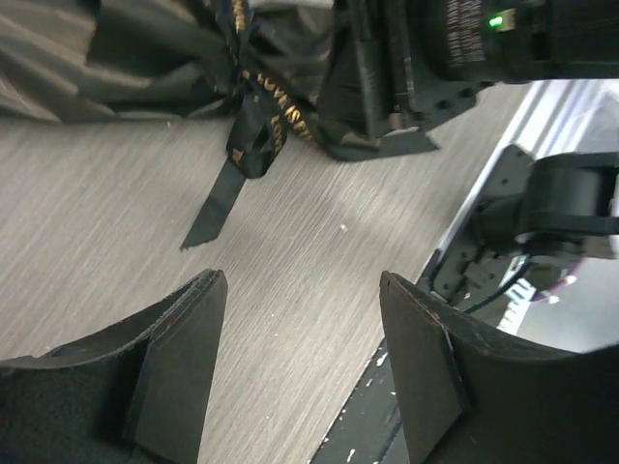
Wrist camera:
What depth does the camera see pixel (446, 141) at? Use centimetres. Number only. 42.0
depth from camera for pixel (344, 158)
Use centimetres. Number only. 38.3
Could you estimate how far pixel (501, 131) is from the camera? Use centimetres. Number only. 43.8
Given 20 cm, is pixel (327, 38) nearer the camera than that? no
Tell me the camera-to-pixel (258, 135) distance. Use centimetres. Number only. 32.8
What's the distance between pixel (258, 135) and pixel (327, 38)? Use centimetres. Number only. 11.6
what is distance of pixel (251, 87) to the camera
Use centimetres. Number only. 31.8
